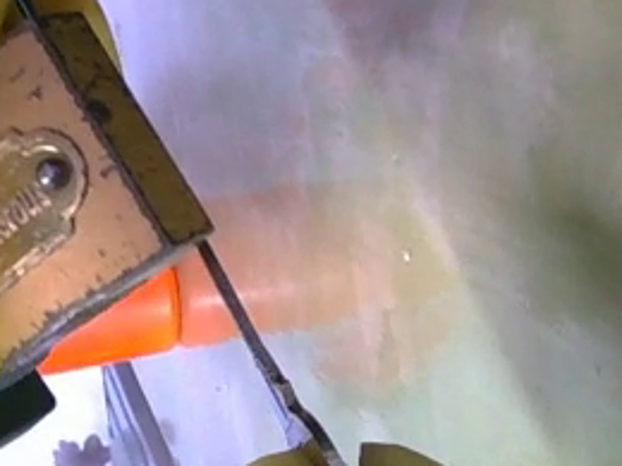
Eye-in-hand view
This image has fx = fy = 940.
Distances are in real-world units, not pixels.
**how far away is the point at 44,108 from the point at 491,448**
6.7 cm

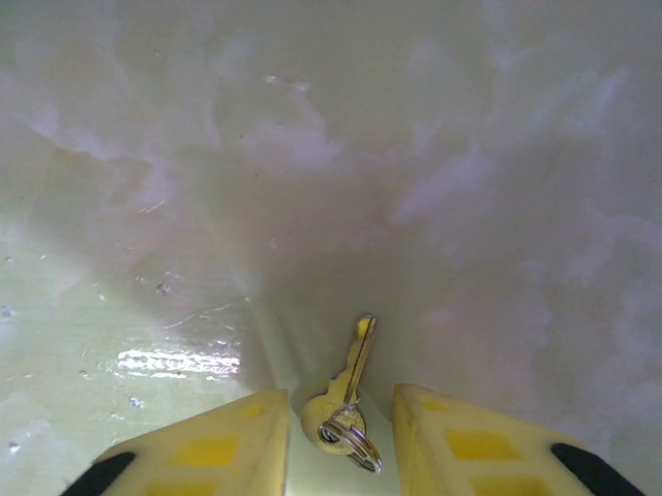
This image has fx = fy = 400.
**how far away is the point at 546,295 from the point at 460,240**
2.2 cm

